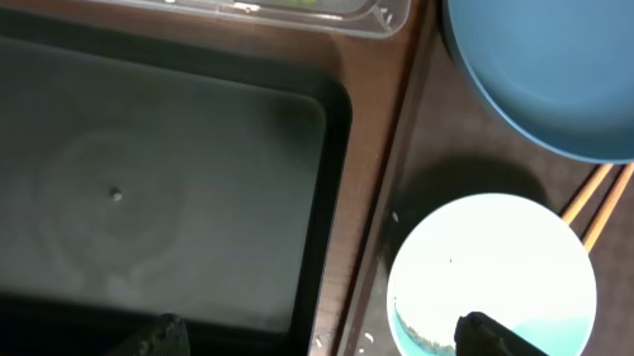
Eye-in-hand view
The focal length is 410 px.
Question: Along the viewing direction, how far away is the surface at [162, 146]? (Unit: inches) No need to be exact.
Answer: approx. 11 inches

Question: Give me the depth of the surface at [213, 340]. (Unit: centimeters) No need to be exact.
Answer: approx. 27 centimeters

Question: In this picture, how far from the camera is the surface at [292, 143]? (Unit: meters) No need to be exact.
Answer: approx. 0.27 meters

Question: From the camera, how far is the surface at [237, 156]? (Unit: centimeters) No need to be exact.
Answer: approx. 27 centimeters

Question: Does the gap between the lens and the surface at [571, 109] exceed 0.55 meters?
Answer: no

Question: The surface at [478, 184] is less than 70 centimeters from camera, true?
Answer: yes

